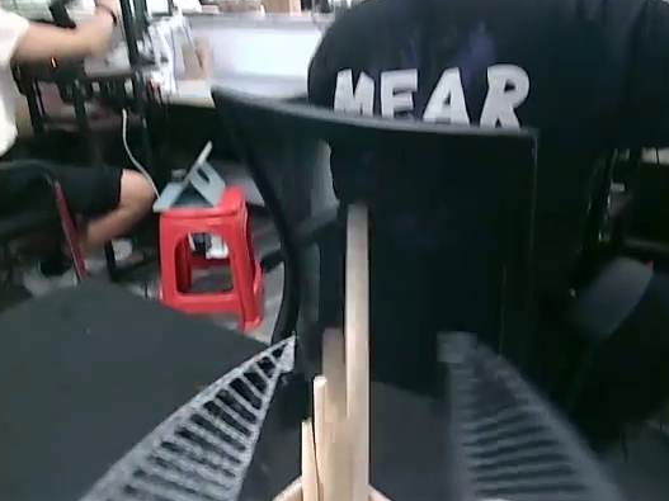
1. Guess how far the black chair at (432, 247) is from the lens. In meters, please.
0.675 m.
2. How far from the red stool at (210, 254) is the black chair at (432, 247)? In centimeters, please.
137.3 cm.
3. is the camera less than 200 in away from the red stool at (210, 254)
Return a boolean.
True
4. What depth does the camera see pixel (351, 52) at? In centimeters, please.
68.7 cm.
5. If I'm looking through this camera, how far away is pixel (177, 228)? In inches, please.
65.6 in.
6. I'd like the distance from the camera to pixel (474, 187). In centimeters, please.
61.5 cm.
